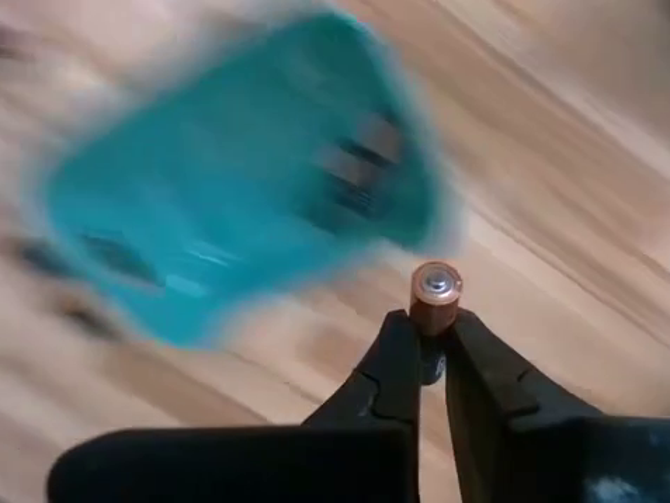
<question>open gripper how much for the teal tray near (240, 167)? Roughly is fine.</question>
<answer>119 mm</answer>
<question>Which one's further back, the teal tray near (240, 167) or the silvery cap near (437, 287)?</question>
<answer>The teal tray</answer>
<question>what is distance between the teal tray near (240, 167) and the silvery cap near (437, 287)
Roughly is fine.</question>
<answer>176 mm</answer>
